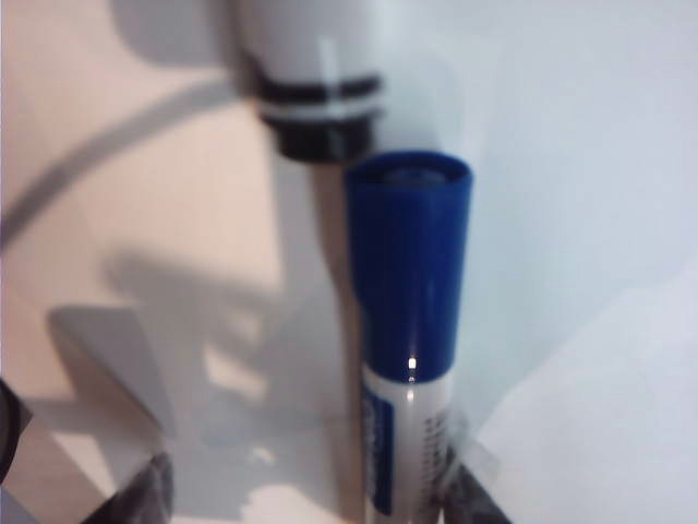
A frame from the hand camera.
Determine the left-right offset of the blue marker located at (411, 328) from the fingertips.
Right 1.7cm.
